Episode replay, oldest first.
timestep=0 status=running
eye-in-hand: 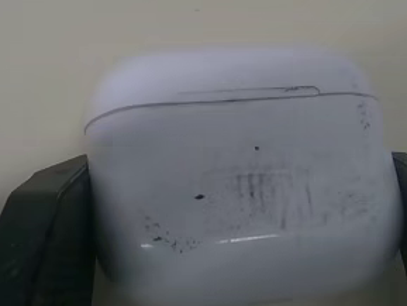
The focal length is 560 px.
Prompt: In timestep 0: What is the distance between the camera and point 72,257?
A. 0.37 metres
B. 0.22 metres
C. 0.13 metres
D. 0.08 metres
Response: D

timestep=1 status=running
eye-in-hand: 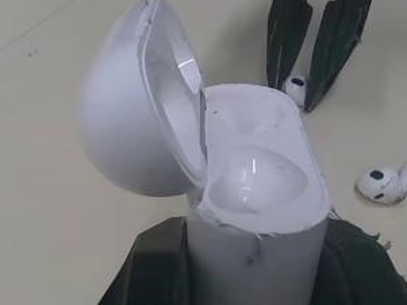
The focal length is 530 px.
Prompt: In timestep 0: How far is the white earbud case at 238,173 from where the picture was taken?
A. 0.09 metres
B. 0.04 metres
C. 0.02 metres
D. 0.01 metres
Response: A

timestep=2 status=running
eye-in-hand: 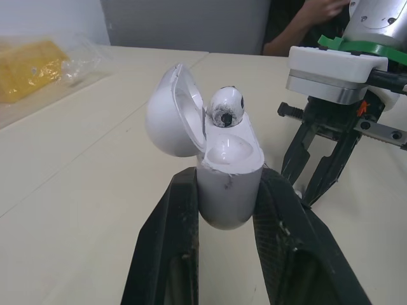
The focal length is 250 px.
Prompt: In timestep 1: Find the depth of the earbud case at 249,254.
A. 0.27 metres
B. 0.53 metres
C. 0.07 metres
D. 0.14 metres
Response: C

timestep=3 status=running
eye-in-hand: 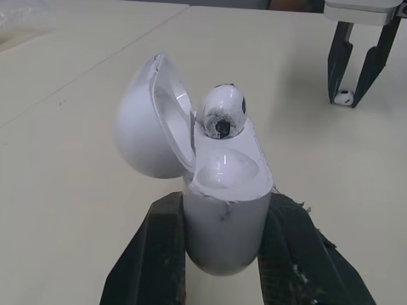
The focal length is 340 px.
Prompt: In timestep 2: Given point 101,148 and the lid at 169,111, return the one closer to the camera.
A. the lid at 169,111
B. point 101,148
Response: A

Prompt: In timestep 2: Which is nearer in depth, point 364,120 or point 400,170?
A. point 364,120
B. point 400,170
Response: A

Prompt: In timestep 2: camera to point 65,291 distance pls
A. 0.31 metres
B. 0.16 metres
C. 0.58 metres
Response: B

